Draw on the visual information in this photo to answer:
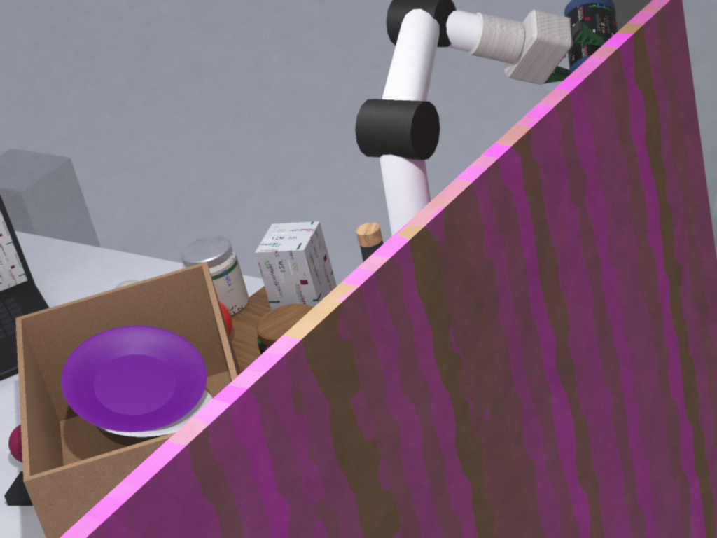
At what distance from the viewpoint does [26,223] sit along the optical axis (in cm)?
387.3

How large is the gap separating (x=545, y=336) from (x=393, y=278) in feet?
0.929

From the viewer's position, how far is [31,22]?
5.931 meters

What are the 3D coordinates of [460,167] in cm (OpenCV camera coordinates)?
(25.5, -25.3, 429.4)

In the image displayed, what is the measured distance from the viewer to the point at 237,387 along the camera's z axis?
1.378 metres

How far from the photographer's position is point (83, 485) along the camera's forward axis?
6.336 feet

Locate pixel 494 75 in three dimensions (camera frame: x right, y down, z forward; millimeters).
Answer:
(375, -533, 4721)

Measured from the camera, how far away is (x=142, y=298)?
88.89 inches

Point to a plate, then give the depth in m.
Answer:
(134, 378), 2.191 m

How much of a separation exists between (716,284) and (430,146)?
16.59 inches

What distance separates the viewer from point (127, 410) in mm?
2151

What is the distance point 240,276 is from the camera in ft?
8.059

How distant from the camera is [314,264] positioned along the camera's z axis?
2214 mm

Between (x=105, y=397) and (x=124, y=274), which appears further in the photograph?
(x=124, y=274)

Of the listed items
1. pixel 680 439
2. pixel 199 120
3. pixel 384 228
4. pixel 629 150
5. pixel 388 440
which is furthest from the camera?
pixel 199 120

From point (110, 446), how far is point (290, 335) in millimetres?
871

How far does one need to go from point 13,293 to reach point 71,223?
1.318 metres

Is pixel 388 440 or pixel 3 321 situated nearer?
pixel 388 440
